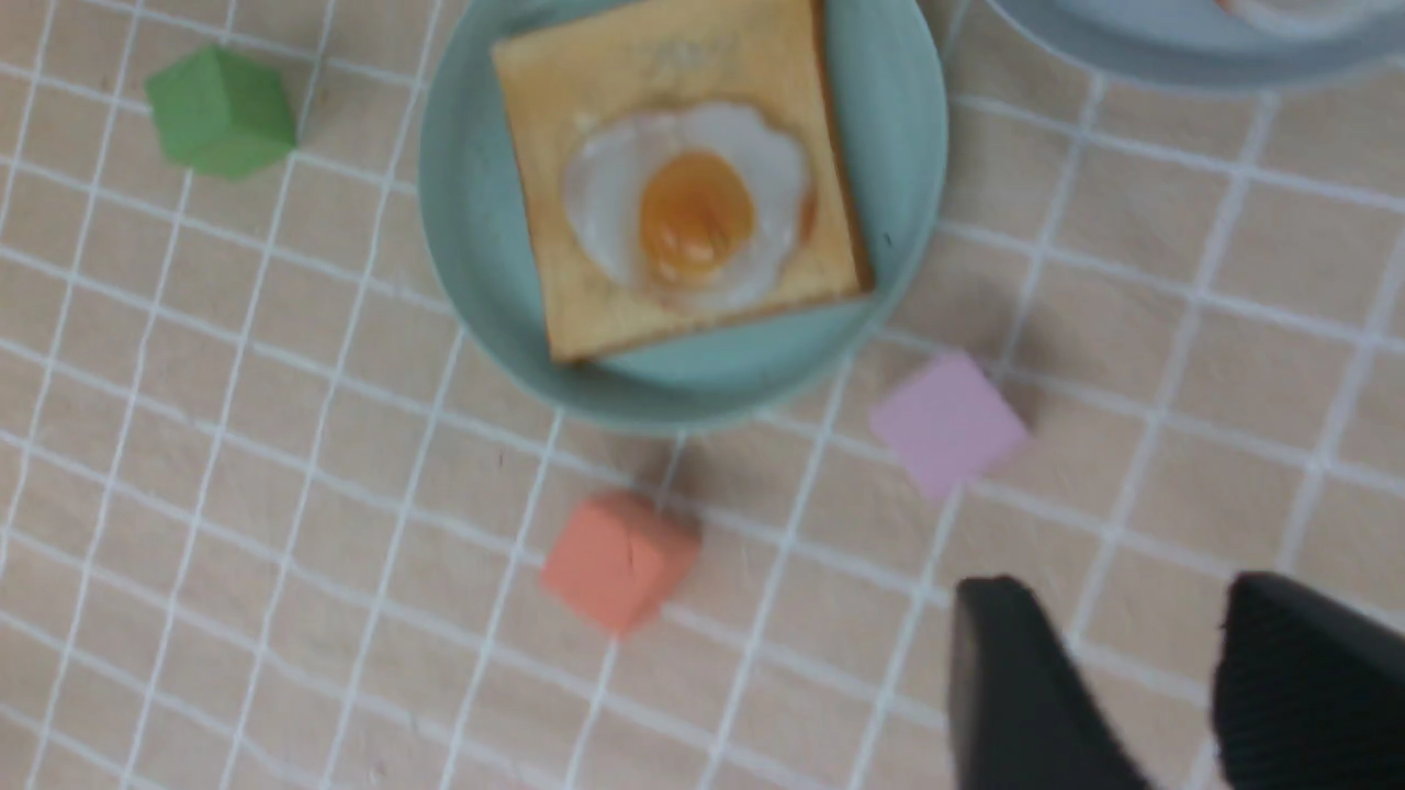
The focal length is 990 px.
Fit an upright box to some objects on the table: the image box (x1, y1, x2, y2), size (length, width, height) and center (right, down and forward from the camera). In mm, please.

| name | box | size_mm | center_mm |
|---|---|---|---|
| red block | [540, 492, 700, 636] | [40, 38, 33] | [-24, 56, 341] |
| green block | [145, 45, 296, 180] | [39, 38, 34] | [-182, -106, 395] |

